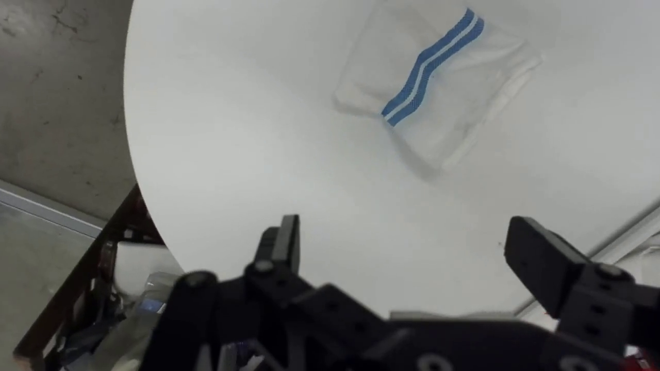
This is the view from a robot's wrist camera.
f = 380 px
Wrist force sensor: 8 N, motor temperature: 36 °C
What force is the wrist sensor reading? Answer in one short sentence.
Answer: The wrist force sensor reads 8 N.
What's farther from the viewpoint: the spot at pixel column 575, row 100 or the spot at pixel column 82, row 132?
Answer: the spot at pixel column 82, row 132
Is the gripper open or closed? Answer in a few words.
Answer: It is open.
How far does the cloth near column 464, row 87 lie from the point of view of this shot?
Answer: approximately 397 mm
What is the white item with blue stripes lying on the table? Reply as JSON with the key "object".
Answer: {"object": "cloth"}
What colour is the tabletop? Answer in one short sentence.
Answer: The tabletop is white.
